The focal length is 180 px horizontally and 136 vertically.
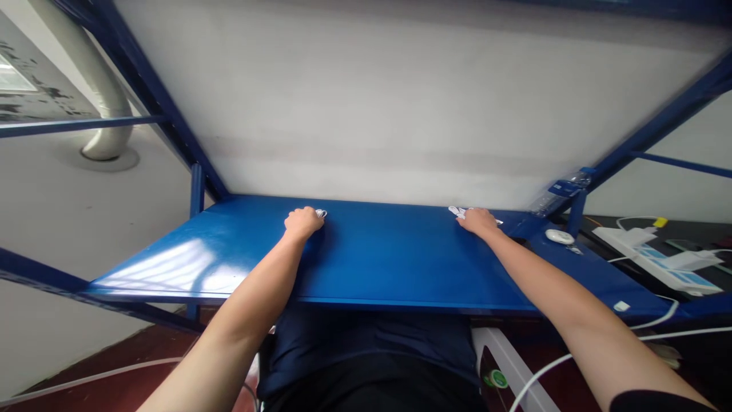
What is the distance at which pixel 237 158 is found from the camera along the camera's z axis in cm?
52.4

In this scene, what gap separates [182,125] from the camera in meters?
0.468

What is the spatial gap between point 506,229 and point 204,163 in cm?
106.3

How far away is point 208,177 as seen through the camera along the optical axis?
0.573m

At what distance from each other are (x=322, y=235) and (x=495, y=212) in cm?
60.8

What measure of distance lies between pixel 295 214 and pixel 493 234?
1.573 feet

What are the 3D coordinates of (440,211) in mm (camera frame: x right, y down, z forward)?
(228, 26, 607)

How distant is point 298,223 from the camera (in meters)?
0.412

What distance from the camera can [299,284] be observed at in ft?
1.317

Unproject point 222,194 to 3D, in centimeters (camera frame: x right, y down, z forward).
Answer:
(-50.4, -5.2, 61.8)

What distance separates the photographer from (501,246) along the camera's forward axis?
39.8cm

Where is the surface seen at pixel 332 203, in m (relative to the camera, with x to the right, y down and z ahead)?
(-0.137, -0.011, 0.632)

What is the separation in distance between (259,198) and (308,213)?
1.044ft

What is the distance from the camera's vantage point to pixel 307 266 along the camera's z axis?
42.8 cm

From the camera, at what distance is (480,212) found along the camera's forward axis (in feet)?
1.606

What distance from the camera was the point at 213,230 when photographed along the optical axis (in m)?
0.492
